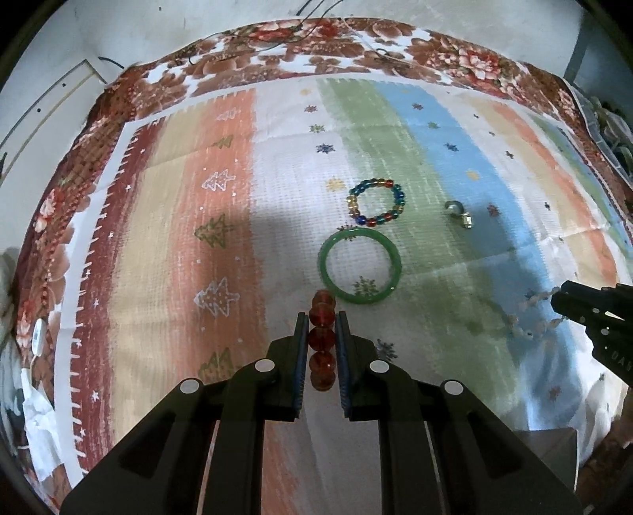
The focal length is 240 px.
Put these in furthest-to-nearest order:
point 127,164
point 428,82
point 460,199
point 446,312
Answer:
point 428,82
point 127,164
point 460,199
point 446,312

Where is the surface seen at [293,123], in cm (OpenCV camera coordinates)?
(-3.9, -19.8, 30.9)

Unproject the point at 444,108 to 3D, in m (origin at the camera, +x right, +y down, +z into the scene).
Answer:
(0.233, -0.288, 0.351)

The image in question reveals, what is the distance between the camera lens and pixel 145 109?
37.2 centimetres

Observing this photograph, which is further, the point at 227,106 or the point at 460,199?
the point at 227,106

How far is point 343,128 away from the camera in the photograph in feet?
0.997

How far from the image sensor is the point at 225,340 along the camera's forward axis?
0.602ft

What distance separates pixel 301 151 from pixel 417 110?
235 millimetres

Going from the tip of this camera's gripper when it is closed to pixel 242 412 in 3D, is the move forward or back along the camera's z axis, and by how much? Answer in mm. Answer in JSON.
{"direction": "back", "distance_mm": 78}

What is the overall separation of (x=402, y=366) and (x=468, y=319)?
78mm

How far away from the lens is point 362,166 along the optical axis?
0.884 feet

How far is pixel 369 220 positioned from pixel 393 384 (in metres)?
0.191

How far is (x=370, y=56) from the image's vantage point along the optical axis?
0.462 meters

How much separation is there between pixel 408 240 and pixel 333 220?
77 millimetres

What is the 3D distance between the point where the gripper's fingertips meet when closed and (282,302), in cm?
7.7

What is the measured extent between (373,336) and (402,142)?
25.9 cm

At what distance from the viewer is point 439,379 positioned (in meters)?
0.167

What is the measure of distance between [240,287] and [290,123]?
246 millimetres

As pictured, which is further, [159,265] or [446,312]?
[159,265]

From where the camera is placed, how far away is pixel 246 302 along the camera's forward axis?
0.654 feet

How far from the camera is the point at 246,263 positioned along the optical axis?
8.50 inches

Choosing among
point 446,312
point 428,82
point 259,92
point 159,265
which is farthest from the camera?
point 428,82

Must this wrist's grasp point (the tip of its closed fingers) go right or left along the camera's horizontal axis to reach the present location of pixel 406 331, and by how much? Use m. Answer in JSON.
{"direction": "right", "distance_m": 0.072}

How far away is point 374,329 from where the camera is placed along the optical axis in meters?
0.190

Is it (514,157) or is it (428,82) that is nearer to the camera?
(514,157)

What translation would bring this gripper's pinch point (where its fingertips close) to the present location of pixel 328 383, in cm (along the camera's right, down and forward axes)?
(0.4, 2.4, -2.5)

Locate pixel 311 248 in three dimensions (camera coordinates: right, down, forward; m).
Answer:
(-0.008, -0.012, 0.222)
